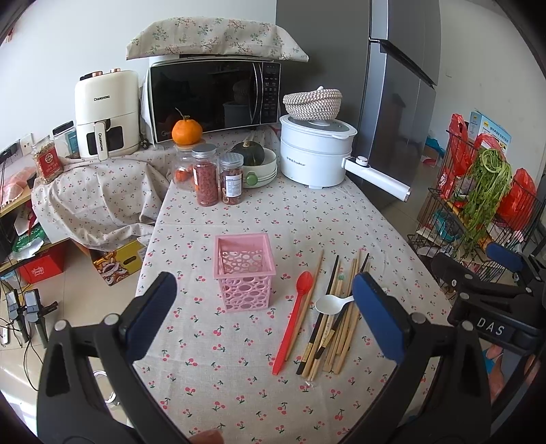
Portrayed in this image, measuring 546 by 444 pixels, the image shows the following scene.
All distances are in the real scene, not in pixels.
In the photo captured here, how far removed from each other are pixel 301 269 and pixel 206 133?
518mm

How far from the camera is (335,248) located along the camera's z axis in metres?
0.422

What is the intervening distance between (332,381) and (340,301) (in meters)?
0.133

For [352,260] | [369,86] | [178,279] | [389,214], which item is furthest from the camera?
[389,214]

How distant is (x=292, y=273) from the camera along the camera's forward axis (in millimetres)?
368

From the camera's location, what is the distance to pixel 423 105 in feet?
2.452

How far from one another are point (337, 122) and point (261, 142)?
323mm

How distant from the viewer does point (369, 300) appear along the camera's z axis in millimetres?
87

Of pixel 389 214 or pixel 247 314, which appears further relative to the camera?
pixel 389 214

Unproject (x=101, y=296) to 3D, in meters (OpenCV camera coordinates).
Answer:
(-0.611, 0.308, 0.571)

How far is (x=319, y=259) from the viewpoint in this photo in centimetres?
39.5

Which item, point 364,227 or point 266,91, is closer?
point 364,227

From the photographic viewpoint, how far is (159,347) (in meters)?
0.235

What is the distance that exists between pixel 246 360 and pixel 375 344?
0.197m

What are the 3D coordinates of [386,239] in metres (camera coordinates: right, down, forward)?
(0.296, 0.059, 0.443)

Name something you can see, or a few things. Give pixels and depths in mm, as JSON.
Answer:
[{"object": "table", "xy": [239, 219], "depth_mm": 484}]

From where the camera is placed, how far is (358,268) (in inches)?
14.69

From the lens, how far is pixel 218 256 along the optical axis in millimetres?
267
